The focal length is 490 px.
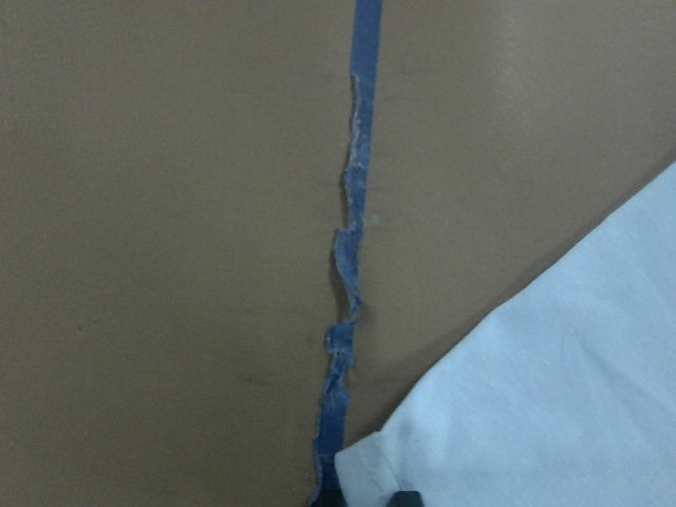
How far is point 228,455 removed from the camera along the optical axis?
15.2 centimetres

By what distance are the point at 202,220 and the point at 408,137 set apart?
79 millimetres

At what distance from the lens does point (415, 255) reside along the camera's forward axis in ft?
0.564

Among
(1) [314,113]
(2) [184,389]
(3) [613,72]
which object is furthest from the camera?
(3) [613,72]

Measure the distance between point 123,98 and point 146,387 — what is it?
96 mm

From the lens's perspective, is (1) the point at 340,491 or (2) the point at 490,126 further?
(2) the point at 490,126

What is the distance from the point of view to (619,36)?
0.656 ft

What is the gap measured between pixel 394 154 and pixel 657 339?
118 mm

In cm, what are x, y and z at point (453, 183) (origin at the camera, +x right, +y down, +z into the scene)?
(4.2, -2.7, 17.8)

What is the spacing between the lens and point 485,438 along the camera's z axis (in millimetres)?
164

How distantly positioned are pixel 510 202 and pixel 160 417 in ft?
0.460

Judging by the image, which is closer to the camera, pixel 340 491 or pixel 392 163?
pixel 340 491

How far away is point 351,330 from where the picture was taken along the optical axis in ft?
0.539

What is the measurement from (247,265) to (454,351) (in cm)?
7.5

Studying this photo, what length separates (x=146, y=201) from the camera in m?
0.162

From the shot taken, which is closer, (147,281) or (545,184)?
(147,281)

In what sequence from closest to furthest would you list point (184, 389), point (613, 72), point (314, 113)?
1. point (184, 389)
2. point (314, 113)
3. point (613, 72)

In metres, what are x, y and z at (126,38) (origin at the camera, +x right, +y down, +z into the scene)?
(-0.074, -0.076, 0.170)

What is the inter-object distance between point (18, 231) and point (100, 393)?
0.057m

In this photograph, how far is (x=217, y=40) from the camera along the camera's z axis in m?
0.175

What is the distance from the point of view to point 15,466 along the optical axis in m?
0.143

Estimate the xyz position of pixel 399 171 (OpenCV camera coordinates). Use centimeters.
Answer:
(2.2, -3.0, 17.6)

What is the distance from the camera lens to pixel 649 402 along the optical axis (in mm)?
175
